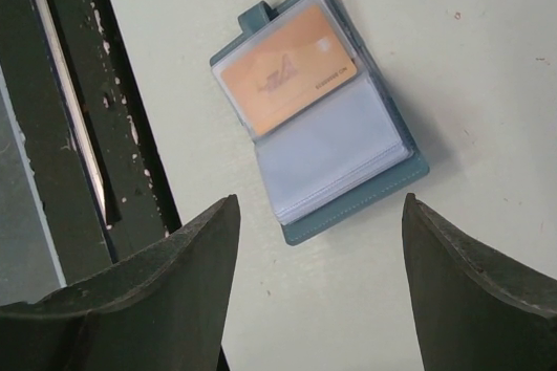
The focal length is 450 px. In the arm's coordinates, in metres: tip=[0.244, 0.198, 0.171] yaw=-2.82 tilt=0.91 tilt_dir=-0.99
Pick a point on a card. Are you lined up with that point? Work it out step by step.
Card: pixel (296, 66)
Going straight down, the gripper lands at: (388, 178)
Gap right in the image ≈ -0.066 m
Gap up in the image ≈ 0.074 m
Image right, in the arm's axes = (cos(yaw), sin(yaw)) = (cos(-2.82), sin(-2.82)) = (-0.949, -0.316)
Image up, in the arm's axes = (-sin(yaw), cos(yaw)) = (0.316, -0.949)
Move = gap right * image right + gap up * image up = -0.066 * (-0.949, -0.316) + 0.074 * (0.316, -0.949) = (0.086, -0.049) m
Target = tip + move = (0.244, 0.198) + (0.086, -0.049) = (0.330, 0.149) m
Distance to move = sqrt(0.086^2 + (-0.049)^2) = 0.099 m
Lined up (within 0.02 m)? 0.099 >= 0.02, so no
